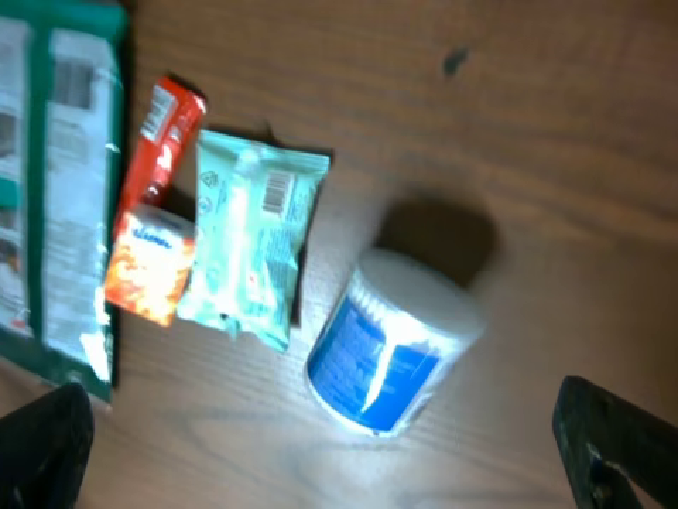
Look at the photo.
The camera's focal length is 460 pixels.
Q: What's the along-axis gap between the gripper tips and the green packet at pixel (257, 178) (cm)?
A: 20.6
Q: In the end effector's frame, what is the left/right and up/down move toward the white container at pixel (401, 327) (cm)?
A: 4.3 to the right, 5.8 down
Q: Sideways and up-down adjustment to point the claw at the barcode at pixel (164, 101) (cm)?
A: 10.0 to the left, 3.7 up
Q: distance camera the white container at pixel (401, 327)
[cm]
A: 22.9
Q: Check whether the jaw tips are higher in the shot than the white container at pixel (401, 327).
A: no
